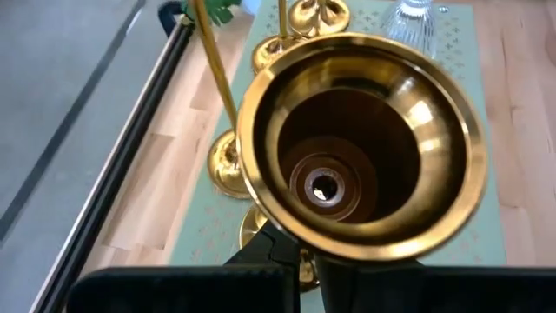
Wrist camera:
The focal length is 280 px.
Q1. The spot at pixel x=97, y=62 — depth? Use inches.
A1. Maybe 70.4 in.

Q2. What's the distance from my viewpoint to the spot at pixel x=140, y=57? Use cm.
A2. Estimated at 176.3 cm.

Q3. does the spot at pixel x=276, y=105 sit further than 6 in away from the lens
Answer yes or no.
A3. no

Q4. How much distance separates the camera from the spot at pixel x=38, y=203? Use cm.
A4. Looks like 139.5 cm.

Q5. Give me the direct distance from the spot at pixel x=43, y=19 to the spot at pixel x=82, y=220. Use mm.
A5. roughly 2473 mm

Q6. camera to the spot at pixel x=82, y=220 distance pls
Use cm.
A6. The camera is 37.1 cm from the spot at pixel x=82, y=220.

